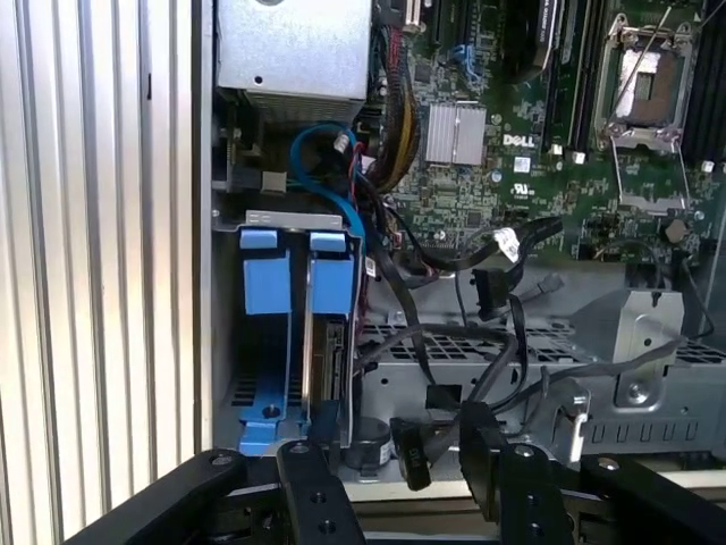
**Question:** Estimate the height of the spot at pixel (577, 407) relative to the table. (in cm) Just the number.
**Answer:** 16.8

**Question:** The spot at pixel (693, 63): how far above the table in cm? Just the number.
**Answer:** 3.7

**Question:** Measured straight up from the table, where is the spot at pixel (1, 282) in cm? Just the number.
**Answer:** 0.0

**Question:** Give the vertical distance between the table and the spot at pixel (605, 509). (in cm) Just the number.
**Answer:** 29.3

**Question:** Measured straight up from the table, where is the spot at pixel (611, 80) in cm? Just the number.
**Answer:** 3.5

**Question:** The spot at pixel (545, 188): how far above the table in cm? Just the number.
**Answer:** 3.3

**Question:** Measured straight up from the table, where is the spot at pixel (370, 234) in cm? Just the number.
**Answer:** 11.5

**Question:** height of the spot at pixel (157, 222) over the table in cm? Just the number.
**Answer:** 0.0

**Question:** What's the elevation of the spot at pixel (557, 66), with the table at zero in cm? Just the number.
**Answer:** 4.2

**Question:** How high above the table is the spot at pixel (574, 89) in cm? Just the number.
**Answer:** 6.0

